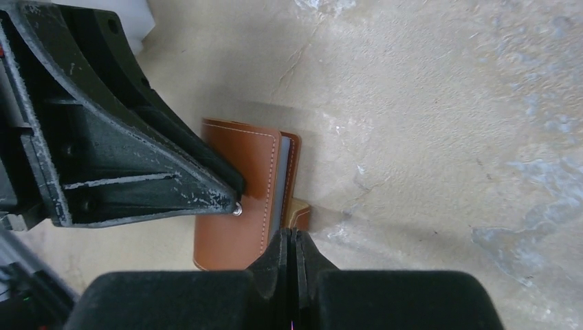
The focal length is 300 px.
### Tell me if the tool tip is pointed at the card holder seen at (232, 237) with no more than 0.034 m of miss.
no

### How far ahead of your fingertips is the card holder seen at (232, 237), counting only the way the gripper faces in metres? Number only.
0.017

